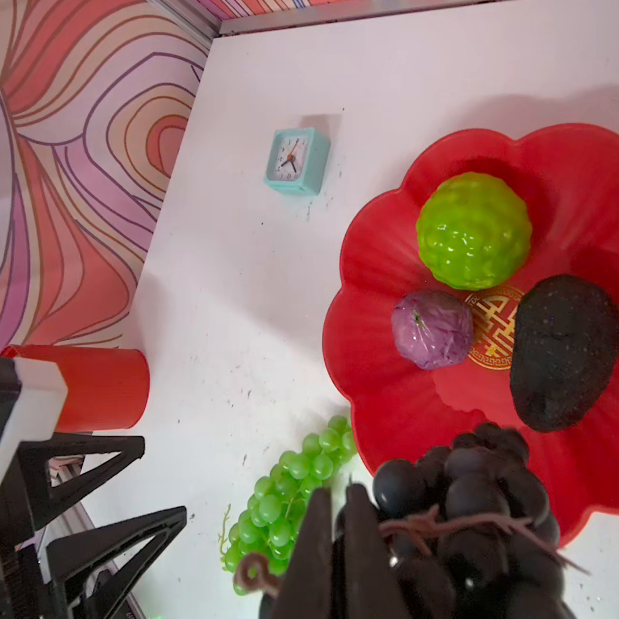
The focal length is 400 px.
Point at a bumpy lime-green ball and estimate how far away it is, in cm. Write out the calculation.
Location: (472, 226)
Opposite edges: (433, 193), (513, 273)
Size in pixels = √((513 − 433)² + (273 − 193)²) = 113 px
Real size ≈ 7.4 cm
Depth = focal length × real size / size in pixels = 400 × 7.4 / 113 = 26.2 cm
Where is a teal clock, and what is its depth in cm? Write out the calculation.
Location: (300, 148)
Opposite edges: (289, 193), (304, 128)
Size in pixels = √((304 − 289)² + (193 − 128)²) = 67 px
Real size ≈ 6.9 cm
Depth = focal length × real size / size in pixels = 400 × 6.9 / 67 = 41.2 cm
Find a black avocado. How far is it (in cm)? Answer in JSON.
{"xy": [568, 318], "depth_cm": 23.4}
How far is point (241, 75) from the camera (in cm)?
57.4
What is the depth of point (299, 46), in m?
0.513
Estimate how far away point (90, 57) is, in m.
0.566
